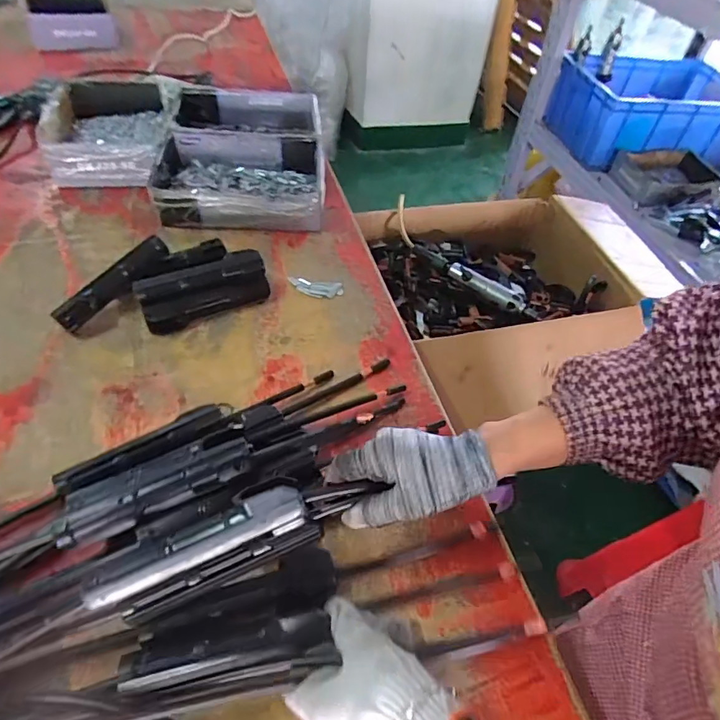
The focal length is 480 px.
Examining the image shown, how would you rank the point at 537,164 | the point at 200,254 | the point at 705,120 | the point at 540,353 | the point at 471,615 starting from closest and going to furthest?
the point at 471,615 → the point at 200,254 → the point at 540,353 → the point at 705,120 → the point at 537,164

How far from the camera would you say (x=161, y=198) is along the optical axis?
723mm

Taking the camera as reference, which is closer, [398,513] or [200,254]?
[398,513]

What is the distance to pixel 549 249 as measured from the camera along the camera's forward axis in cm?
113.3

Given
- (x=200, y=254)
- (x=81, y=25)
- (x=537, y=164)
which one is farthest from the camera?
(x=537, y=164)

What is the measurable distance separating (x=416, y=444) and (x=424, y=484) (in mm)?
30

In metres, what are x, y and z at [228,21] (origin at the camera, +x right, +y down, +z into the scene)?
(-0.391, -1.010, 1.524)

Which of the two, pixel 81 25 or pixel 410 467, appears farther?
pixel 81 25

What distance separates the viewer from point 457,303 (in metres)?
0.955

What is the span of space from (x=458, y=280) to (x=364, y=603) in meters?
0.640

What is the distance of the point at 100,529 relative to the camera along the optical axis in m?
0.386

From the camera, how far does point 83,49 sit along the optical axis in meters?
1.270

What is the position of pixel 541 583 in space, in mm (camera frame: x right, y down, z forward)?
(473, 581, 1210)

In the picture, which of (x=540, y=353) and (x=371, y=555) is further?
(x=540, y=353)

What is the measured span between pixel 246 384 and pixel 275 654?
289 millimetres

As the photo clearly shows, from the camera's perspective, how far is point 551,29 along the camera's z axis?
4.929 feet

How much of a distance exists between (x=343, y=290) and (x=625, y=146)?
118.8 centimetres

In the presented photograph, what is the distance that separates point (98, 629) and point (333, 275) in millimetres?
500

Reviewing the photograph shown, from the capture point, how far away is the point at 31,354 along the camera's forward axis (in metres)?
0.577

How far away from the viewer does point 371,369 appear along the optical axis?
58.7 cm

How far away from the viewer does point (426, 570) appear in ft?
1.407

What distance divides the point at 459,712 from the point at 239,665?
0.556 feet

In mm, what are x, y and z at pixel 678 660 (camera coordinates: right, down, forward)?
(252, 238, 360)
